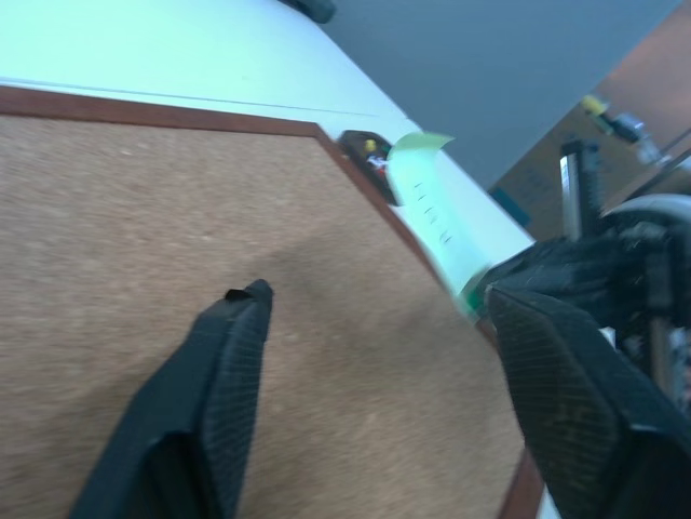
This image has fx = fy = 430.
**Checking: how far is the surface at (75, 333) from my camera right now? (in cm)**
14 centimetres

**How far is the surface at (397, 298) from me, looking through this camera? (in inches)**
11 inches

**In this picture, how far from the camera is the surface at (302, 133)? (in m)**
0.35 metres

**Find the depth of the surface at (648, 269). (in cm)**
15 centimetres

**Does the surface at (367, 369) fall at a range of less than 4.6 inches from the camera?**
no

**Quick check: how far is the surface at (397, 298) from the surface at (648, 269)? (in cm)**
14 centimetres

